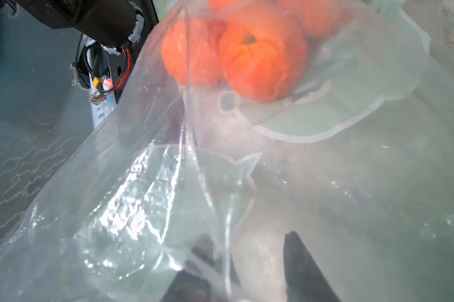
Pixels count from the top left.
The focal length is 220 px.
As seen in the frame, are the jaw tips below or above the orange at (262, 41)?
Below.

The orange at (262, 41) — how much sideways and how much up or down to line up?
Right 1.4 centimetres, up 6.0 centimetres.

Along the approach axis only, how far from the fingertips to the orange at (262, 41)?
12.1 centimetres.

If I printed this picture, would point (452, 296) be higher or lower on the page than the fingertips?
Lower.

